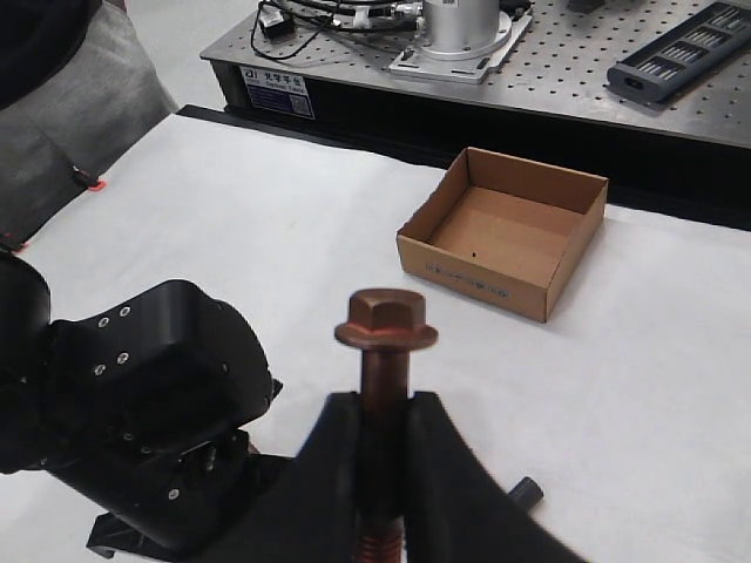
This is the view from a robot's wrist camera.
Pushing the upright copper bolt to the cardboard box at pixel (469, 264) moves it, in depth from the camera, farther
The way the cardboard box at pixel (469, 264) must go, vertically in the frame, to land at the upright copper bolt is down.
